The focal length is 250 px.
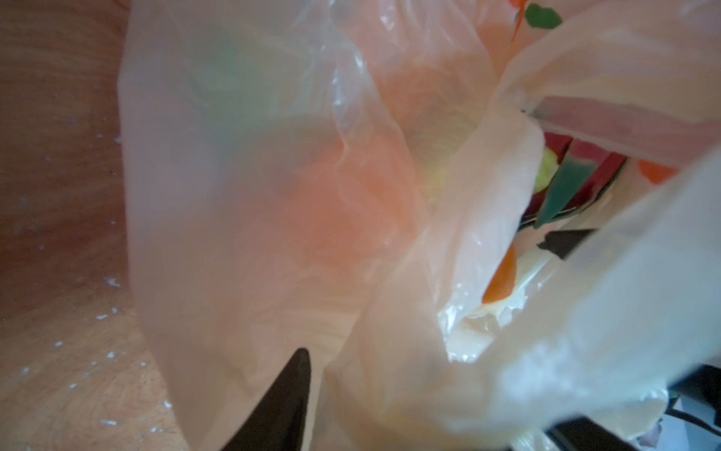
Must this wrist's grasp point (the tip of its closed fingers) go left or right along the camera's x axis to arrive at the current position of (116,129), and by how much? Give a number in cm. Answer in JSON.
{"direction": "left", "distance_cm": 13.6}

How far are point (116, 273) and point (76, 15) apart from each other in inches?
5.01

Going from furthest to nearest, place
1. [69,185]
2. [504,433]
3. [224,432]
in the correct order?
[224,432]
[69,185]
[504,433]

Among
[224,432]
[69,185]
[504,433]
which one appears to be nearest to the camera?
[504,433]

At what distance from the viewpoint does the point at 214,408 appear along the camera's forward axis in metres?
0.154

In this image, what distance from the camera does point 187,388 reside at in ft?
0.495

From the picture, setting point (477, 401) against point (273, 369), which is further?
point (273, 369)

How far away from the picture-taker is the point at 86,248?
135 mm

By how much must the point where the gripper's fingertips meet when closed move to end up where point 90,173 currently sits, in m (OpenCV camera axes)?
(-0.147, -0.073, 0.041)

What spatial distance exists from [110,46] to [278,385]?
0.184m

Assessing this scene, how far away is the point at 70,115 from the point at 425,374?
210 mm

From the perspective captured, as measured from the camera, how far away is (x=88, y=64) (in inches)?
5.24

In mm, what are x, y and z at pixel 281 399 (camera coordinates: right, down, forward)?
(-23, 47, 69)

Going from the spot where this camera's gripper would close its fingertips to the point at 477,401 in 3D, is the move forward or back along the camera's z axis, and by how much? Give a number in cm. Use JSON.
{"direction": "back", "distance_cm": 2.1}

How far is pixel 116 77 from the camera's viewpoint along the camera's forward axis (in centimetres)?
13.7

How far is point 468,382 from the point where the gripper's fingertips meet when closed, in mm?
36

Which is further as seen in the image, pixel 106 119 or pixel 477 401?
pixel 106 119

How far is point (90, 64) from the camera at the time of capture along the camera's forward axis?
133 mm

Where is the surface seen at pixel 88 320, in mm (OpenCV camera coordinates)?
(-150, 52, 136)

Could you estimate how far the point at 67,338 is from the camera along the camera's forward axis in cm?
13.3

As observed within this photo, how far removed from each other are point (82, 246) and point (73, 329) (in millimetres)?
41

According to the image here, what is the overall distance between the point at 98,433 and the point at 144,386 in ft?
0.092

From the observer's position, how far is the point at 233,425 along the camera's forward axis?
0.156 m

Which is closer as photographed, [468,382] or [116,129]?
[468,382]

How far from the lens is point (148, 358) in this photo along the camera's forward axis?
14.6 centimetres

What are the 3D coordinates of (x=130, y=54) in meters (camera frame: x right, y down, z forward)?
(-0.130, -0.084, 0.139)

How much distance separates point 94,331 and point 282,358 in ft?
0.330
